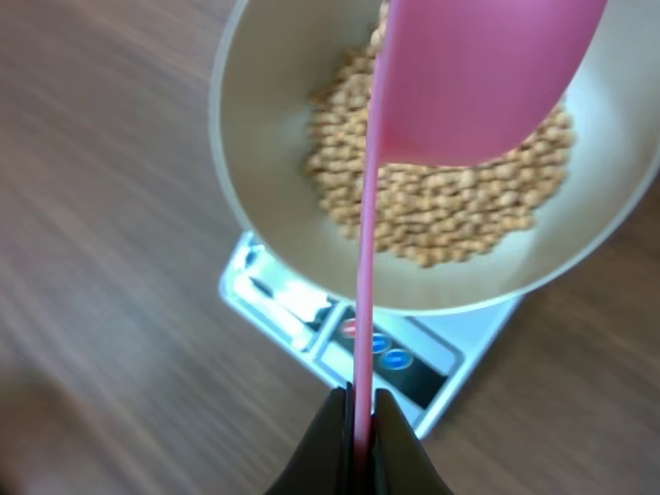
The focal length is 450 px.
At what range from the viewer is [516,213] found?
0.632ft

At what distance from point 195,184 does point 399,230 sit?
0.171 m

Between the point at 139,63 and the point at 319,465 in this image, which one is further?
the point at 139,63

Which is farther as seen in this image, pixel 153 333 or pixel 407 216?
pixel 153 333

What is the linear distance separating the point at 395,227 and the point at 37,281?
0.311 m

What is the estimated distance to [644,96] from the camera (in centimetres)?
14.1

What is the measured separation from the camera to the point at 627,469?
8.25 inches

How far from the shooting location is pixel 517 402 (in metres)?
0.231

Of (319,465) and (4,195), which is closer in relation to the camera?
(319,465)

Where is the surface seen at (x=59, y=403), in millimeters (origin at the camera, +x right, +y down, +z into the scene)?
(-205, 119, 353)

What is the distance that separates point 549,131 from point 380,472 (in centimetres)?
17.7

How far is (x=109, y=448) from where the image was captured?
13.10 inches

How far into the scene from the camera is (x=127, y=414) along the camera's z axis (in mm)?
328

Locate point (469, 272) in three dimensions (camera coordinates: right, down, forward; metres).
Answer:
(0.060, 0.011, 0.187)

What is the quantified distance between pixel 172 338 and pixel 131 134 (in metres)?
0.156

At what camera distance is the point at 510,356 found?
233mm

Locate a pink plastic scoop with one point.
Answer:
(476, 69)

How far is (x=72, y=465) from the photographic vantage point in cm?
34.5
